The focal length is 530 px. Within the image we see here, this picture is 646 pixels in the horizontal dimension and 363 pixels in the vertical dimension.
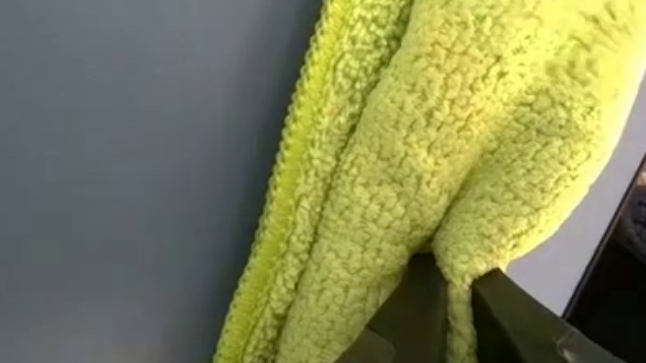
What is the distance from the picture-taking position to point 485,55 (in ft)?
0.295

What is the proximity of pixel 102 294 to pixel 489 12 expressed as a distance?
8.0 centimetres

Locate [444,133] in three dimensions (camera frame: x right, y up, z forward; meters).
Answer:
(0.022, 0.008, 0.093)

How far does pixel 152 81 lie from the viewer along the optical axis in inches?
3.29

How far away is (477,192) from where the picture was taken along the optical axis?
3.77 inches

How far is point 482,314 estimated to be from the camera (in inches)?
3.17

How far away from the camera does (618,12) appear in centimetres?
9.0

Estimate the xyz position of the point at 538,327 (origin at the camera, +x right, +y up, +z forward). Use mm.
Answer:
(30, -21, 71)

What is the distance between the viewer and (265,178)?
104 mm

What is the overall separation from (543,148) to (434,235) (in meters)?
0.026

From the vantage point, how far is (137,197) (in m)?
0.090

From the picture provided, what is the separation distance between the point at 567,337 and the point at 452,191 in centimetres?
3.7

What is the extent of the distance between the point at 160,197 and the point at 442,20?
5.6 cm

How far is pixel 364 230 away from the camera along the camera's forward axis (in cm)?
9.6
